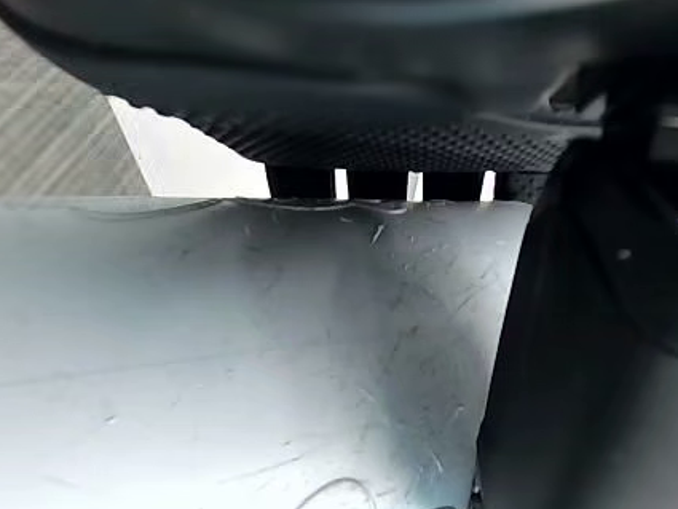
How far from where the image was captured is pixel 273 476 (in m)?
0.067

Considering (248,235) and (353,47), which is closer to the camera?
(353,47)

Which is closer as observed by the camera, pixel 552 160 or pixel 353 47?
pixel 353 47

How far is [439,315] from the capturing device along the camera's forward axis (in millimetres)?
78

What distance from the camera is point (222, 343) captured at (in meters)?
0.070

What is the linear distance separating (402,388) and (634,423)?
0.124 feet

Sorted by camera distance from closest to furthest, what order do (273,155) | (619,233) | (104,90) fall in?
(619,233)
(104,90)
(273,155)

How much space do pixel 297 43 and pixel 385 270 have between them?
3.9 centimetres

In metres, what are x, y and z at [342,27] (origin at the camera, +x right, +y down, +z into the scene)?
(0.001, -0.020, 0.046)

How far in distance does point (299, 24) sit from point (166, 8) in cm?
1.2

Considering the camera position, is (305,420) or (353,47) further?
(305,420)

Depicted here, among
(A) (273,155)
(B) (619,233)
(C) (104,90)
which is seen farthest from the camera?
(A) (273,155)

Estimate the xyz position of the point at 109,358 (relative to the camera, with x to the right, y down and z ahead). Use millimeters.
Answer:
(-29, 14, 66)

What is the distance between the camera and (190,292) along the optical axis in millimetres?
71

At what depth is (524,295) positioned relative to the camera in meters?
0.055

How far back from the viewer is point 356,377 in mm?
73

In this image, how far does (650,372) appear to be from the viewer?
4.0 cm

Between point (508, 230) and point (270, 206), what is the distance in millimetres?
44

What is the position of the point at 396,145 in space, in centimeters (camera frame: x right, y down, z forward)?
(1.0, -1.7, 7.8)

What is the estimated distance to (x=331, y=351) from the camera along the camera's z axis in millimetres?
73

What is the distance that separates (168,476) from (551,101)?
6.6cm

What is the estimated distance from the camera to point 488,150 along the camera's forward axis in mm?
76

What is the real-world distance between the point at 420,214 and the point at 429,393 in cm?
3.3
